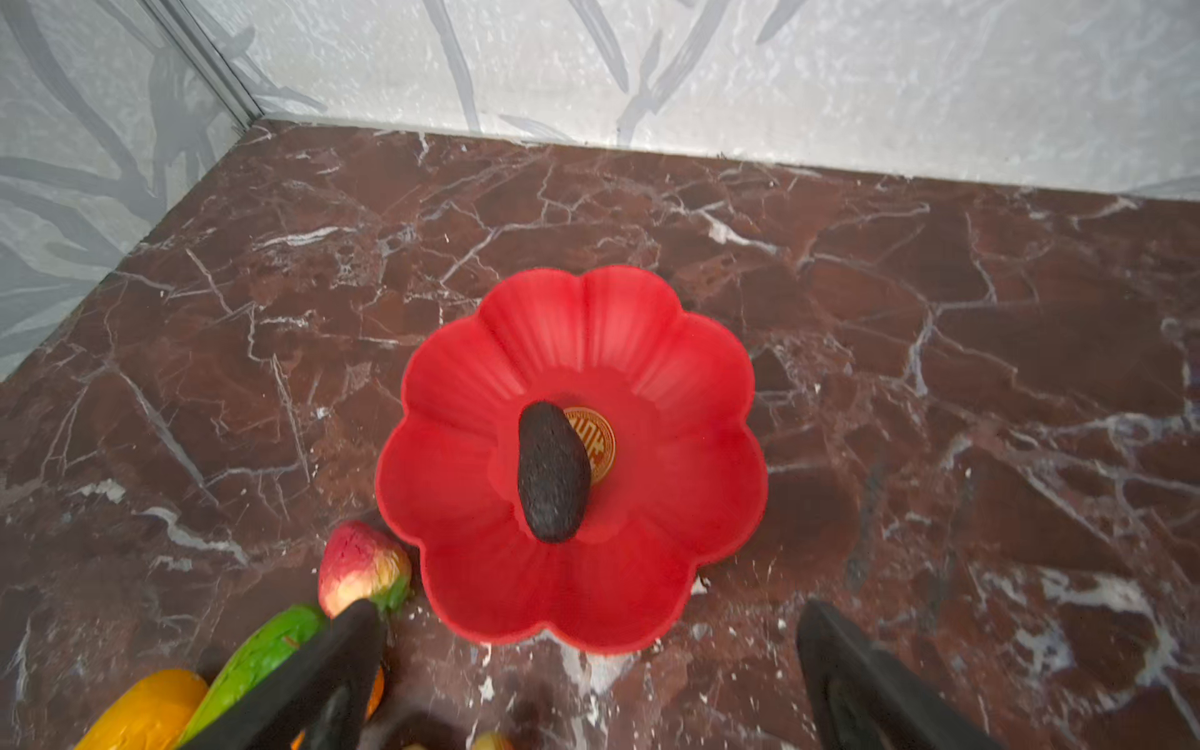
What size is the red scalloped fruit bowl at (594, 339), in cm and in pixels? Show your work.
True size: about 24.6 cm
Opposite edges: (379, 460), (763, 460)
Apparent size = 763 - 379 = 384 px
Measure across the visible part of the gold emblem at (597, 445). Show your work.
True size: about 5.1 cm
Opposite edges: (583, 407), (607, 472)
Apparent size = sqrt((607 - 583)^2 + (472 - 407)^2) = 69 px
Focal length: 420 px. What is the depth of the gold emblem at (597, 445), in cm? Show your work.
Depth = focal length * true size / apparent size = 420 * 5.1 / 69 = 31.0 cm
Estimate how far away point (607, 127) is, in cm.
49.9
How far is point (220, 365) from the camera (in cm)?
40.7
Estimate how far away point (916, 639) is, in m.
0.24
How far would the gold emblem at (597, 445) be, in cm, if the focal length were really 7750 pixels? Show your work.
Depth = focal length * true size / apparent size = 7750 * 5.1 / 69 = 572.8 cm
